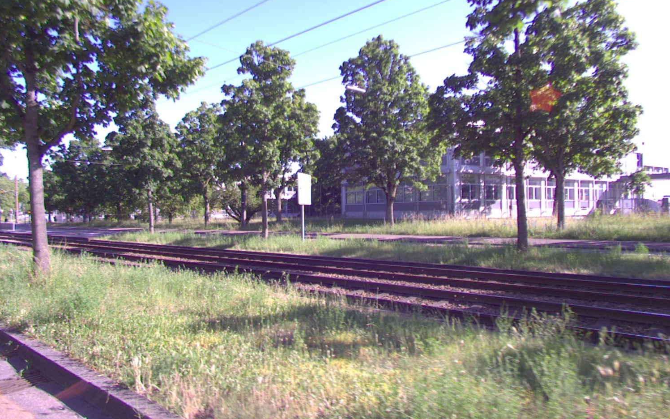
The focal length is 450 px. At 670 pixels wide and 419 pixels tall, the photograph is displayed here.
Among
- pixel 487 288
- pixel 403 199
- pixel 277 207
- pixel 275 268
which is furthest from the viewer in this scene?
pixel 277 207

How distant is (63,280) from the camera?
7.71 m

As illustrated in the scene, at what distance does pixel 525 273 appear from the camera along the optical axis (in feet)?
37.9

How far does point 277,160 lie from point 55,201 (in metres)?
72.5

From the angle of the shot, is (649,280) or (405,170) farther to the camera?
(405,170)

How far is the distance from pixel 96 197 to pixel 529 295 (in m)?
65.1

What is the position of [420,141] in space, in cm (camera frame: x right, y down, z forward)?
(570, -446, 3017)

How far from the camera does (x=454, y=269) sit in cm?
1279

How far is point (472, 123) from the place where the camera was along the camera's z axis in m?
14.2

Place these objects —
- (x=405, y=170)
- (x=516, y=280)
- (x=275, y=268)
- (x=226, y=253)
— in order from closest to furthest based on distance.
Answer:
(x=516, y=280) → (x=275, y=268) → (x=226, y=253) → (x=405, y=170)

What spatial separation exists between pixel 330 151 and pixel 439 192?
48.8ft

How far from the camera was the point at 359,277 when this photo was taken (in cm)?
1199

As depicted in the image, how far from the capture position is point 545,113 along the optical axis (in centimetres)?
1221

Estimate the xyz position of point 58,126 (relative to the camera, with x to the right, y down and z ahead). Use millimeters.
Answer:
(-5454, -1599, 8713)

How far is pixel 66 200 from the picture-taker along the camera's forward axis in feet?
232

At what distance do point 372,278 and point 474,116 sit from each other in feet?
20.0

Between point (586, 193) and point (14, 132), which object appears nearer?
point (14, 132)

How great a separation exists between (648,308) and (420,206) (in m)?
34.0

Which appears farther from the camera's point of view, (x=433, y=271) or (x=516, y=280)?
(x=433, y=271)

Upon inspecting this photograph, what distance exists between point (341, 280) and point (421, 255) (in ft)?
16.4

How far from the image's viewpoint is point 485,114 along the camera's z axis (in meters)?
13.1

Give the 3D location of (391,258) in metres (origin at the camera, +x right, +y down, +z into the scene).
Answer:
(1.91, 1.59, 15.04)

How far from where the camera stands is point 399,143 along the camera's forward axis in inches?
1171
